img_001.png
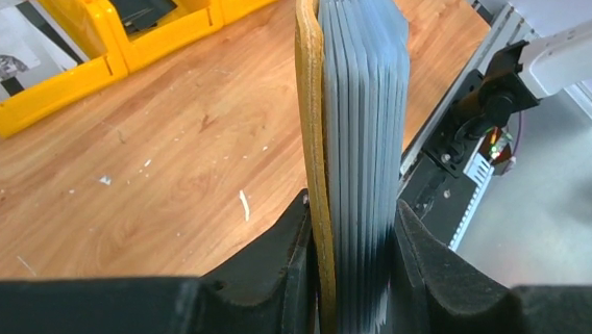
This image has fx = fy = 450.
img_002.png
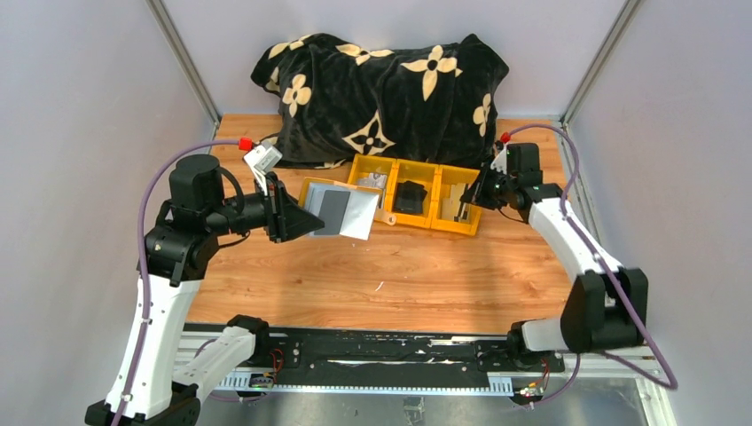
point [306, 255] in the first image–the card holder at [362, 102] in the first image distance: 36 mm.
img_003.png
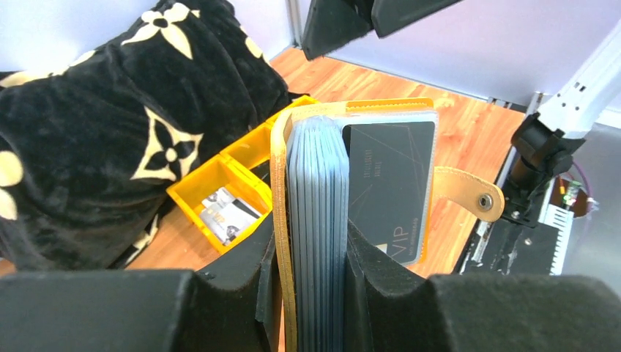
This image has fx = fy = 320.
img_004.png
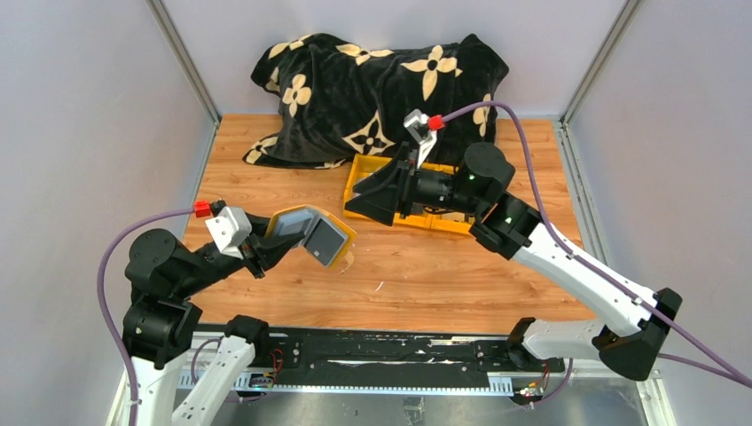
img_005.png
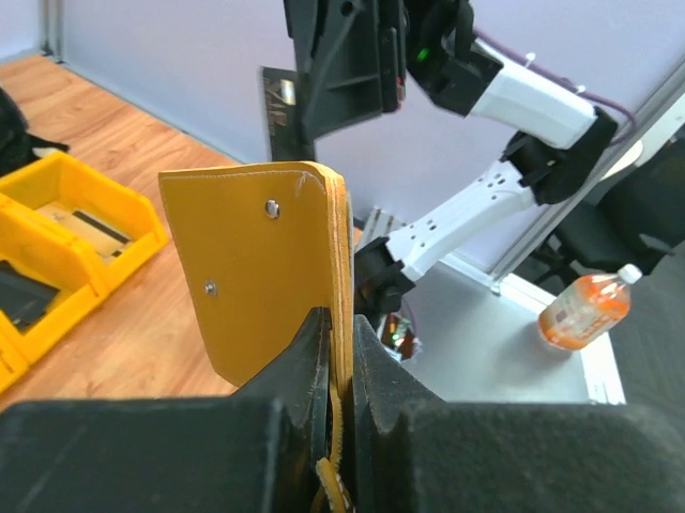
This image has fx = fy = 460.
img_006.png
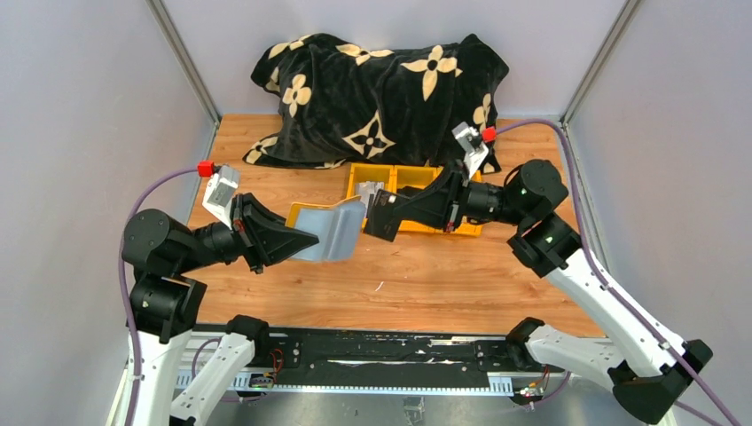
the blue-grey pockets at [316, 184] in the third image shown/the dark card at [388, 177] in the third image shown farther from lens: The dark card.
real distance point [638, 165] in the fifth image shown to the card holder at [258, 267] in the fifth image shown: 3004 mm.
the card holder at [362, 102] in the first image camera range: 87 mm.
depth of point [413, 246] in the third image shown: 178 mm.
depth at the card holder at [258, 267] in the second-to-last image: 170 mm.
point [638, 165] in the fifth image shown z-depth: 2587 mm.
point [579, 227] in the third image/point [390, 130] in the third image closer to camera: Point [390, 130] in the third image.
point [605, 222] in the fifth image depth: 2445 mm.
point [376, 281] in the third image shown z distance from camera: 72 mm.
